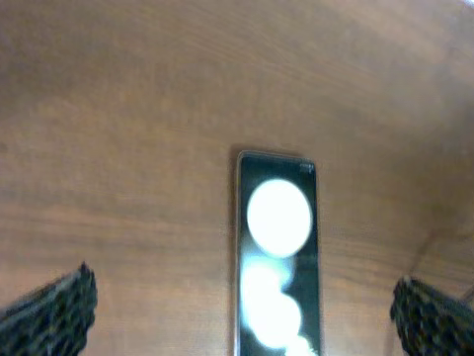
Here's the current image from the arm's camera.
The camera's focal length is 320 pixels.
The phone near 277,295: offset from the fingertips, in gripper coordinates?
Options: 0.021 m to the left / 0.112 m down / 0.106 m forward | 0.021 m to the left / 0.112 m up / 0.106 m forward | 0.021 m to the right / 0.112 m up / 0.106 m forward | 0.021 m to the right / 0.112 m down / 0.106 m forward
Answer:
0.021 m to the right / 0.112 m down / 0.106 m forward
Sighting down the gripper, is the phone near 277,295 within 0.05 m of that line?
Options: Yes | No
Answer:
No
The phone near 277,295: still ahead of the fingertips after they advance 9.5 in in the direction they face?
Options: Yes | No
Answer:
No
